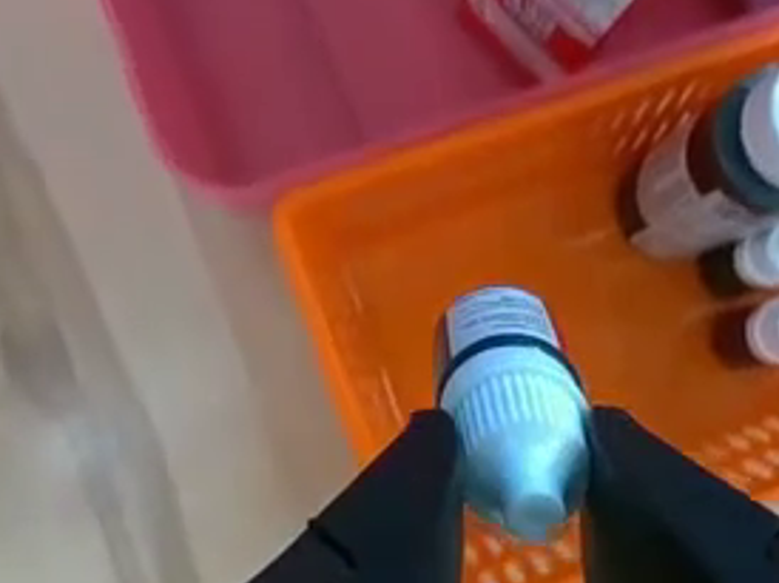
### If this photo were placed immediately to the left of another photo, would the small silver-capped bottle located at [513, 399] be closer to the join than to this photo's outer edge?
yes

### Which side should I shove the small silver-capped bottle located at [513, 399] from, right or left, so it slides out of the frame across the closer side edge?
left

